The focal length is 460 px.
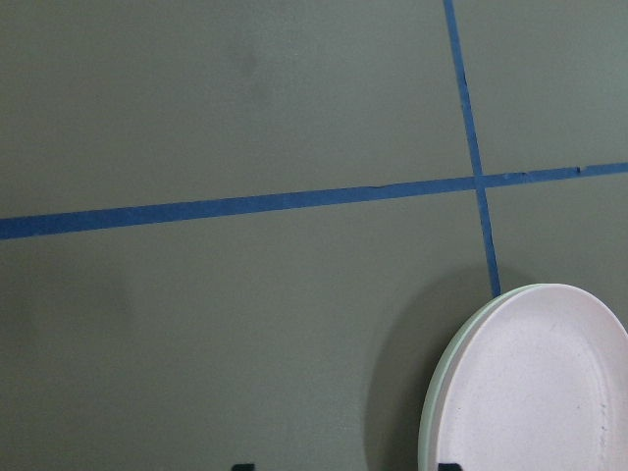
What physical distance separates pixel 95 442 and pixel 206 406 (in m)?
0.06

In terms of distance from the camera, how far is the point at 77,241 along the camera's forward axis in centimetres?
23.2

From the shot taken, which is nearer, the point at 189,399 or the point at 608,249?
the point at 189,399

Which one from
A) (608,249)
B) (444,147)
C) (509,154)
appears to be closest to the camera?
(444,147)

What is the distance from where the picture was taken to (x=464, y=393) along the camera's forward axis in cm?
31.4

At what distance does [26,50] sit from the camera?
229mm

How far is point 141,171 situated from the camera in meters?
0.25

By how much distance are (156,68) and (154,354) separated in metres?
0.16

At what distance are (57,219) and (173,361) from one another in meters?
0.10

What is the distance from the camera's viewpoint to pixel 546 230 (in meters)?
0.39

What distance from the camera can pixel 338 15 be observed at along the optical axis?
1.021ft

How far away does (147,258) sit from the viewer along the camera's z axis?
24.6 cm

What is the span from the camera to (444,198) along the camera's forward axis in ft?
1.11

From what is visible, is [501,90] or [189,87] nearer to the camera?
[189,87]

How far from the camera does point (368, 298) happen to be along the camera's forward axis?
0.30m

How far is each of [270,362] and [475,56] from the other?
0.28m

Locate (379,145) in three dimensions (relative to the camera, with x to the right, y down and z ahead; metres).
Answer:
(0.045, -0.064, 0.318)

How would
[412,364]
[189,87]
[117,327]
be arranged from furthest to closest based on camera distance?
[412,364], [189,87], [117,327]

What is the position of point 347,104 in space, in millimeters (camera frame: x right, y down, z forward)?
(23, -91, 309)

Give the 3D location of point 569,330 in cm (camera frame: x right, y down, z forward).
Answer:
(20.0, 7.2, 35.7)

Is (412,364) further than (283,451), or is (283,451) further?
(412,364)

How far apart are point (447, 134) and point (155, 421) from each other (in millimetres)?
276

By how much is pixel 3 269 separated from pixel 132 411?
95 millimetres
